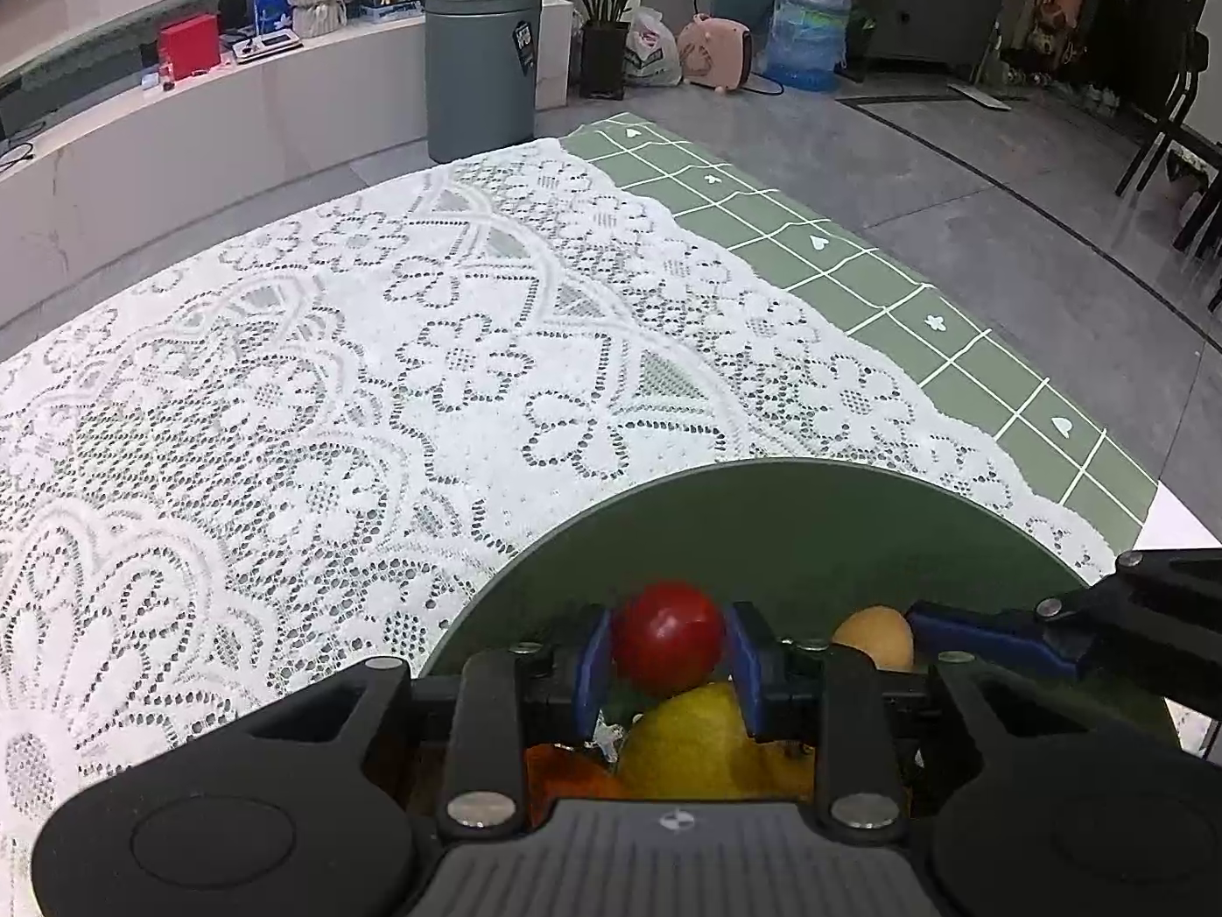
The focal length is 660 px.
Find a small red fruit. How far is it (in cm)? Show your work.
Location: (670, 635)
Edges: (635, 689), (700, 591)
Apparent span = sqrt((700 - 635)**2 + (689 - 591)**2) = 118 px
Physical span ~ 2.9 cm
Distance from the camera = focal length * physical span / apparent span = 660 * 2.9 / 118 = 16.2 cm
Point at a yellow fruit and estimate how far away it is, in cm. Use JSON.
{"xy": [699, 743], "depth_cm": 13.7}
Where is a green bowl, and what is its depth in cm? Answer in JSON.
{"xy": [813, 528], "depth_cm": 18.0}
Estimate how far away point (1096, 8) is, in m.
3.073
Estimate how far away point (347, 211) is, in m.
0.372
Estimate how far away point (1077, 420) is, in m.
0.338
